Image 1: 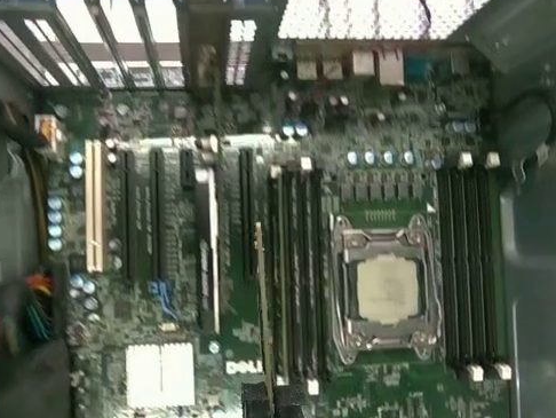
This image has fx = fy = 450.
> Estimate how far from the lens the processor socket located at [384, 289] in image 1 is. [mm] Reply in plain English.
The processor socket located at [384, 289] in image 1 has a depth from the camera of 318 millimeters.
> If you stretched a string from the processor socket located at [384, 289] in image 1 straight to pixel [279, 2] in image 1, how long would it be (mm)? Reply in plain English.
Measured in 3D, the distance from the processor socket located at [384, 289] in image 1 to pixel [279, 2] in image 1 is 195 millimeters.
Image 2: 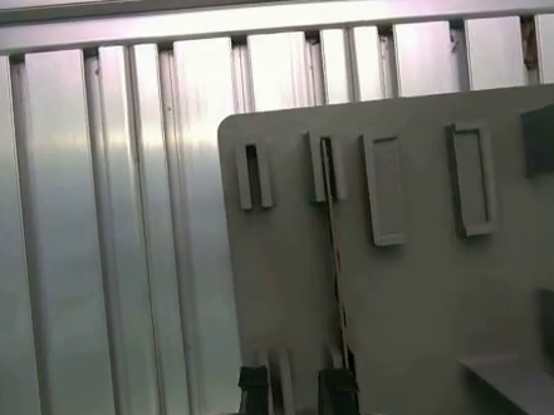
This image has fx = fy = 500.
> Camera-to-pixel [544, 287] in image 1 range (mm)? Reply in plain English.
The z-distance from the camera to pixel [544, 287] in image 1 is 304 millimeters.
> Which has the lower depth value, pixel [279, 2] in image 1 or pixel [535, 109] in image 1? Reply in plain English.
Comparing how far pixel [279, 2] in image 1 and pixel [535, 109] in image 1 are from the camera, the nearer is pixel [279, 2] in image 1.
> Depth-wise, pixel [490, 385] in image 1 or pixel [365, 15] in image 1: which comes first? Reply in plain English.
Comparing how far pixel [490, 385] in image 1 and pixel [365, 15] in image 1 are from the camera, the nearer is pixel [365, 15] in image 1.
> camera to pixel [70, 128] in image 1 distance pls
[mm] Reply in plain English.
Looking through the camera, pixel [70, 128] in image 1 is about 302 millimeters away.
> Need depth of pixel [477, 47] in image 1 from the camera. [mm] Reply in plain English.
The distance between the camera and pixel [477, 47] in image 1 comes out to 302 millimeters.
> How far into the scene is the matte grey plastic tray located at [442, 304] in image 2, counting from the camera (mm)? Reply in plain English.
The range from the camera to the matte grey plastic tray located at [442, 304] in image 2 is 266 millimeters.
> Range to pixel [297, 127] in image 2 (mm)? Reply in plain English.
The distance from the camera to pixel [297, 127] in image 2 is 260 millimeters.
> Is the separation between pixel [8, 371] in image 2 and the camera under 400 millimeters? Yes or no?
yes
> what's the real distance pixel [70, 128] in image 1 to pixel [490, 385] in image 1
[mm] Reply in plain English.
As the crow flies, pixel [70, 128] in image 1 to pixel [490, 385] in image 1 is 348 millimeters.
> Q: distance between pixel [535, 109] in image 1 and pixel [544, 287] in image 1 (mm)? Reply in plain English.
A straight line from pixel [535, 109] in image 1 to pixel [544, 287] in image 1 would be 117 millimeters long.
